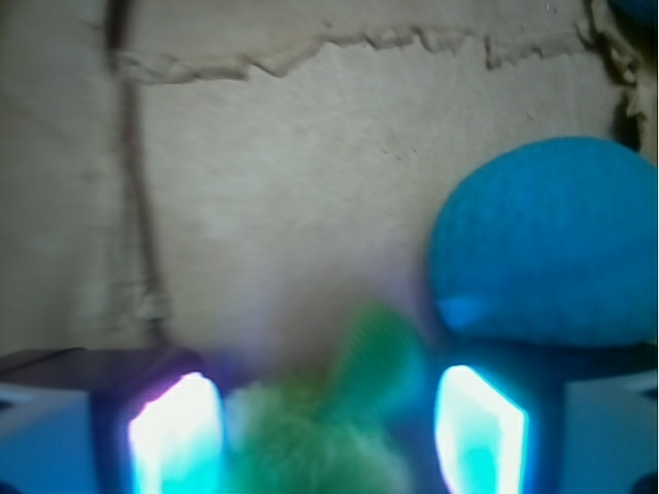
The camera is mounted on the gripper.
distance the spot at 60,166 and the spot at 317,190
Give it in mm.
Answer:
57 millimetres.
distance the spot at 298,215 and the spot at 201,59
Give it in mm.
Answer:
39 millimetres.
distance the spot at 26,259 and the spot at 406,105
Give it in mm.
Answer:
90 millimetres.
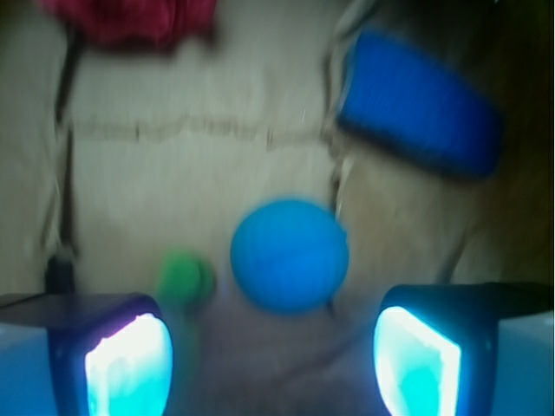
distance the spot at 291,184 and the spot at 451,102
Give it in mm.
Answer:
65 millimetres.
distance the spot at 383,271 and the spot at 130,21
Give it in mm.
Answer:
135 millimetres.
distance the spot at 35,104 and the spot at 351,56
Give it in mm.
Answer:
117 millimetres.
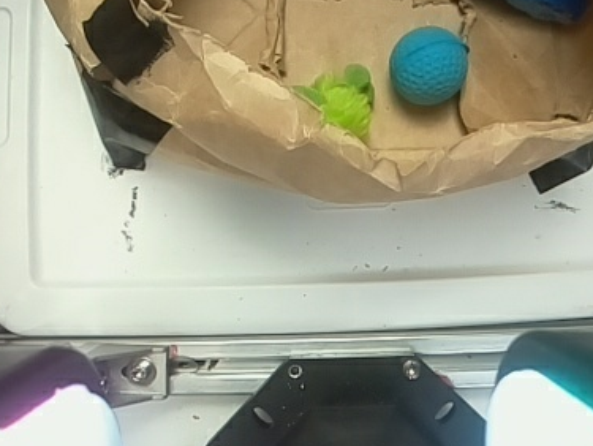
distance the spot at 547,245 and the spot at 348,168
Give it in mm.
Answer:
171 millimetres.
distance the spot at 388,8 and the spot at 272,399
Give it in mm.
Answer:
223 millimetres.
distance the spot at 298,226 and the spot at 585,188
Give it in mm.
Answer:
163 millimetres.
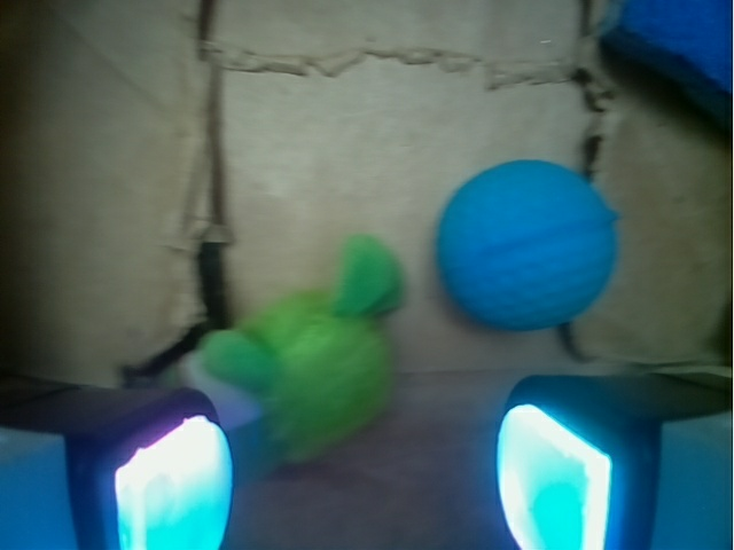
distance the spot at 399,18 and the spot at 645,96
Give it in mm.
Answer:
71 millimetres.
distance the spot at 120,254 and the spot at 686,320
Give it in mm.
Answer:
172 millimetres.
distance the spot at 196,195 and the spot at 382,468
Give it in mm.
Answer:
95 millimetres.
